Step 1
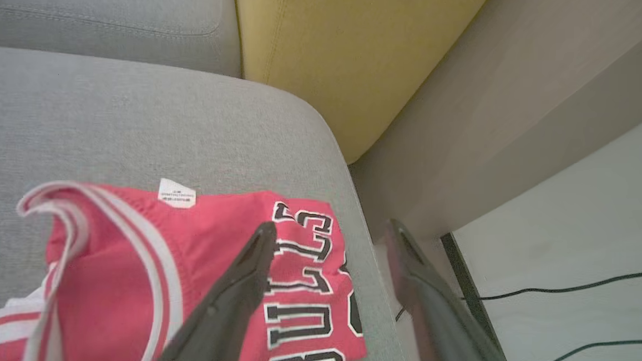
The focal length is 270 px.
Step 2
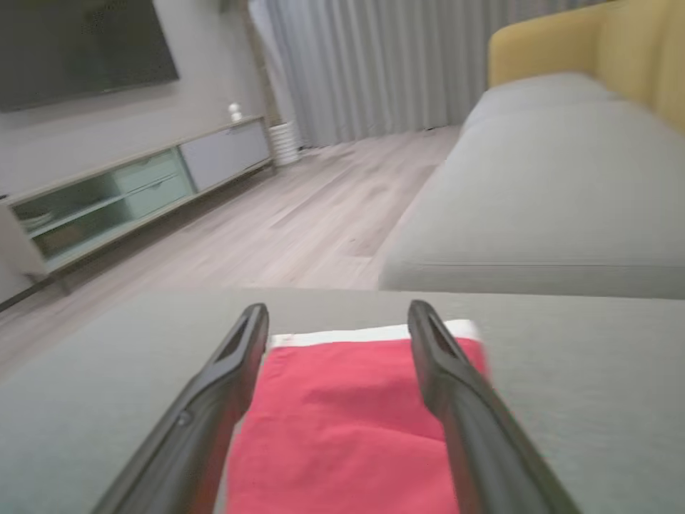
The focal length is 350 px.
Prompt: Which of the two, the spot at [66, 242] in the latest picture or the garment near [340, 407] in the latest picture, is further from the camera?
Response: the spot at [66, 242] in the latest picture

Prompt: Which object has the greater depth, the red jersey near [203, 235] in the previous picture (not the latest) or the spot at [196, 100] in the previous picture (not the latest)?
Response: the spot at [196, 100] in the previous picture (not the latest)

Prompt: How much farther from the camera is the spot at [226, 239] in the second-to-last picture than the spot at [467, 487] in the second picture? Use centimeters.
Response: 12.1cm

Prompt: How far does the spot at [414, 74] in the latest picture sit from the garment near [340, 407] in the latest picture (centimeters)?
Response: ~359.0cm

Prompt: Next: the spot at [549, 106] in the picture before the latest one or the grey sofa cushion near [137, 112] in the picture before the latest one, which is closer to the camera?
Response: the grey sofa cushion near [137, 112] in the picture before the latest one

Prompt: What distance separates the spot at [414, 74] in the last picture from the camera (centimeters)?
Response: ~329.7cm

